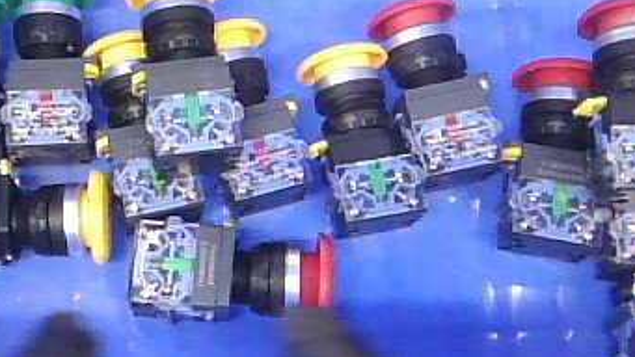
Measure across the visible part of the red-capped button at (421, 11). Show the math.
Physical size ≈ 3.7 cm
Endpoints: (368, 28), (455, 1)
Size in the image = sqrt((455 - 368)^2 + (28 - 1)^2) = 91 px
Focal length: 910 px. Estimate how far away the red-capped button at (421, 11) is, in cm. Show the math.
Depth = focal length * physical size / size in the image = 910 * 3.7 / 91 = 37.0 cm
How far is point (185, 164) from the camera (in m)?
0.35
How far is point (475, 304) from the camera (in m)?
0.37
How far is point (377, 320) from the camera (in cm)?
36.7
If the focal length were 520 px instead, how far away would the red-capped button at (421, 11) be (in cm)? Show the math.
Depth = focal length * physical size / size in the image = 520 * 3.7 / 91 = 21.1 cm
